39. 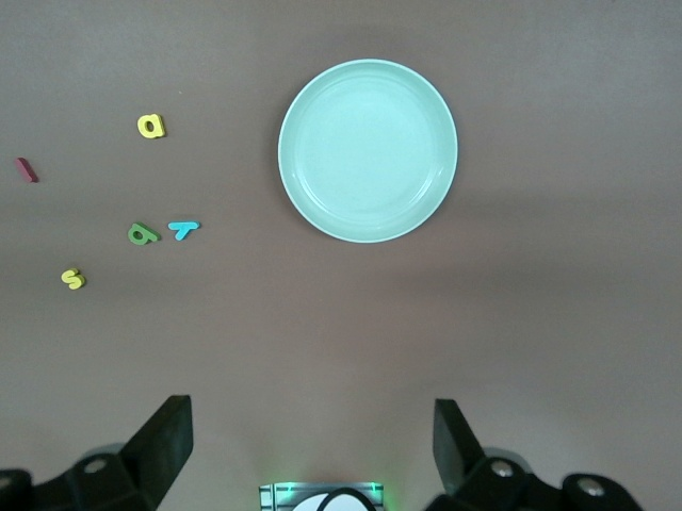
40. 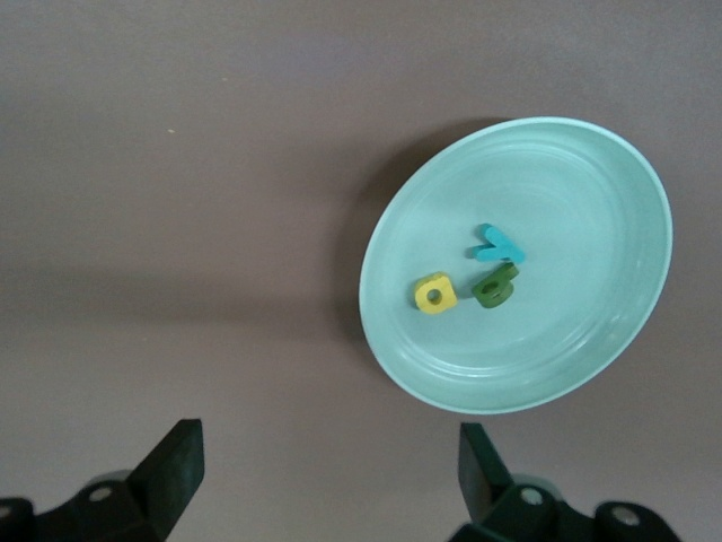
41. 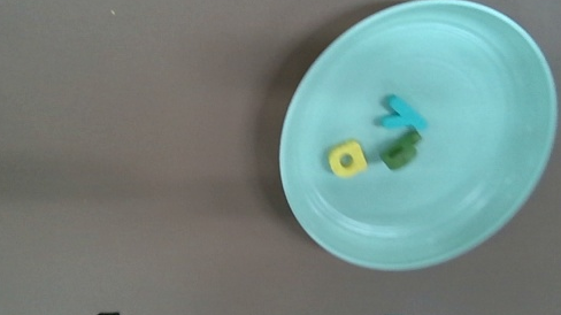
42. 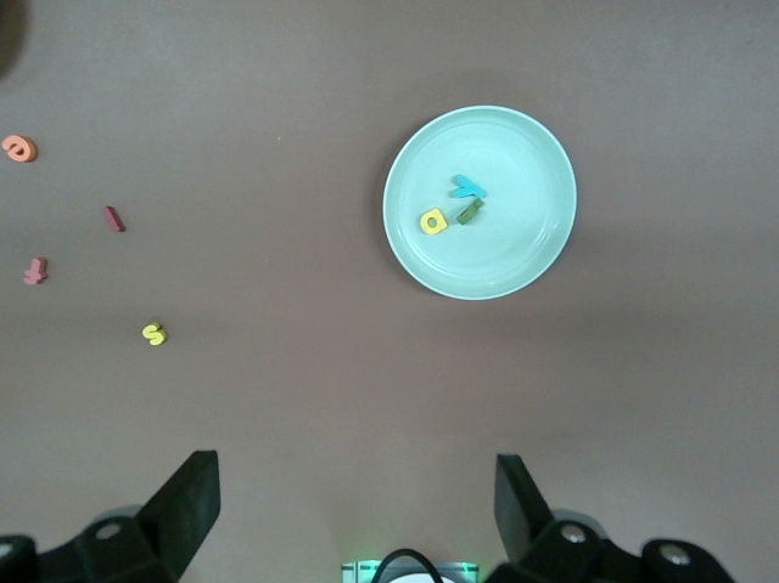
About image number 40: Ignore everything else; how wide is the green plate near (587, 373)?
It measures about 19.5 centimeters.
